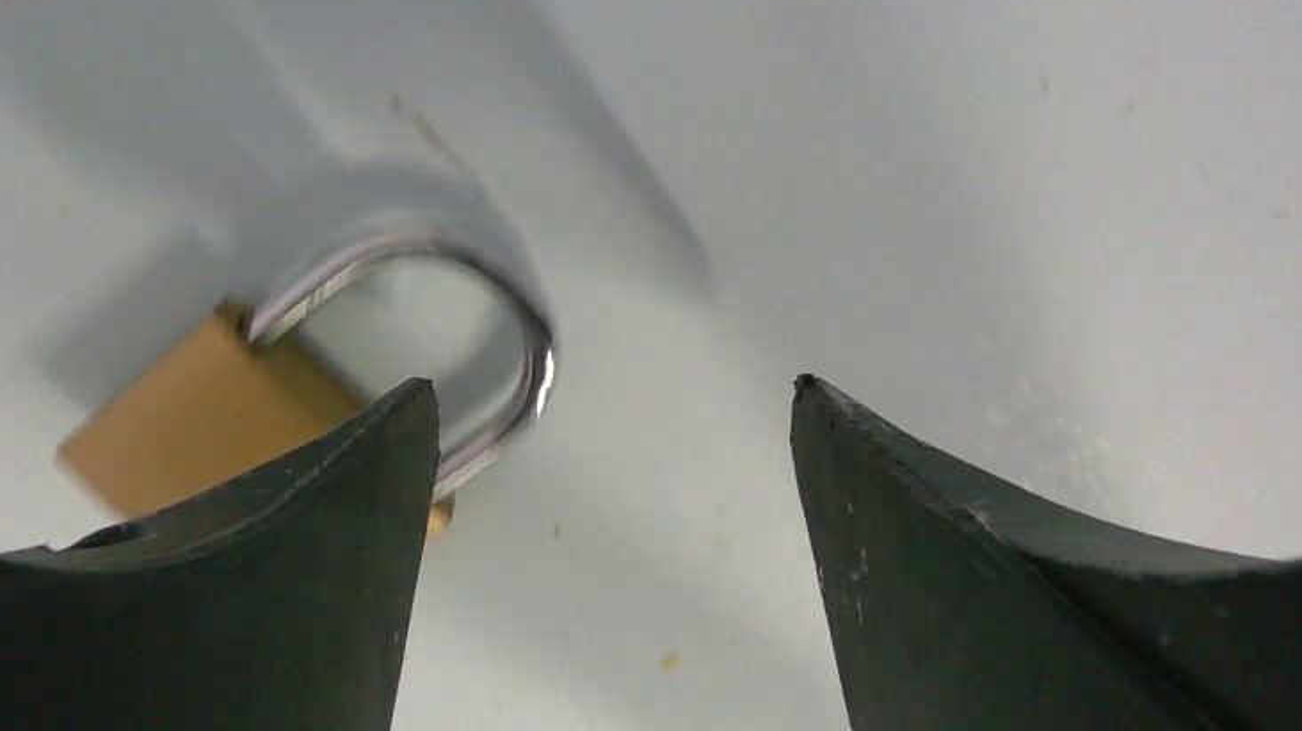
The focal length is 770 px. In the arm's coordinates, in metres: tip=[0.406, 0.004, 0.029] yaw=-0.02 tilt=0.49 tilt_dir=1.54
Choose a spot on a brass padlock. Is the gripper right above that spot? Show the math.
Brass padlock: at (187, 411)
Spot straight below the gripper: (615, 358)
Error right in the picture ≈ -0.084 m
Error up in the picture ≈ -0.003 m
Picture right, in the arm's axes = (cos(yaw), sin(yaw)) = (cos(-0.02), sin(-0.02)) = (1.000, -0.020)
Picture up, in the arm's axes = (-sin(yaw), cos(yaw)) = (0.020, 1.000)
Move = error right · picture right + error up · picture up = -0.084 · (1.000, -0.020) + (-0.003) · (0.020, 1.000) = (-0.084, -0.001) m
Target = tip + move = (0.406, 0.004) + (-0.084, -0.001) = (0.322, 0.003) m
Length of the move = √((-0.084)² + (-0.001)²) = 0.084 m
Lined up (within 0.02 m)? 0.084 ≥ 0.02, so no
